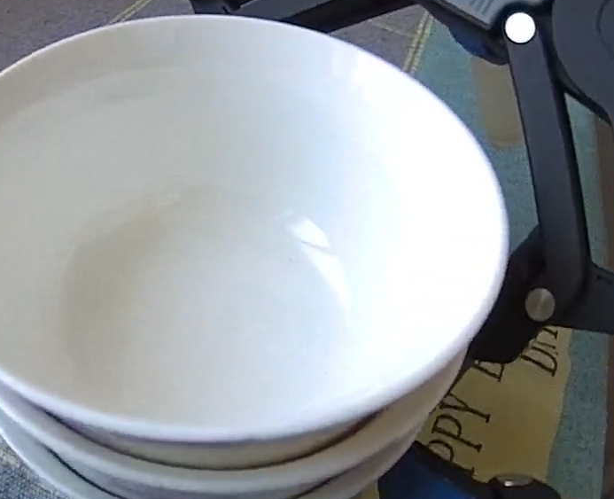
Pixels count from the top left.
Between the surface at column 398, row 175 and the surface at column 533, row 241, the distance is 3 cm.
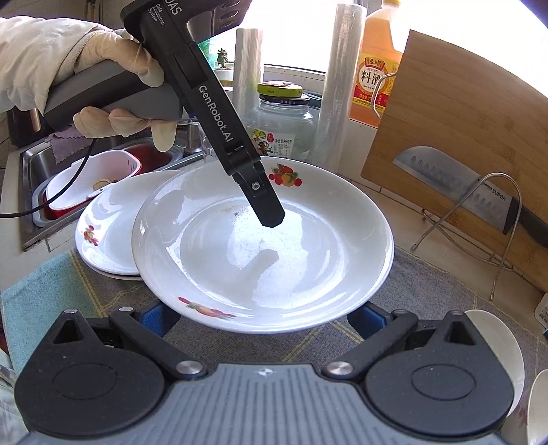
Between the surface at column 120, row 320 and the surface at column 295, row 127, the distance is 36 cm.
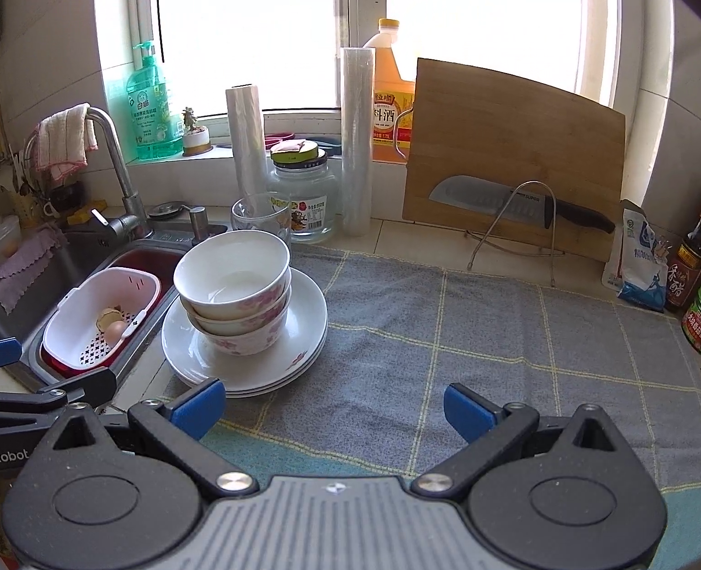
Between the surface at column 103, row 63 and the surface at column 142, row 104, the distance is 16 cm.
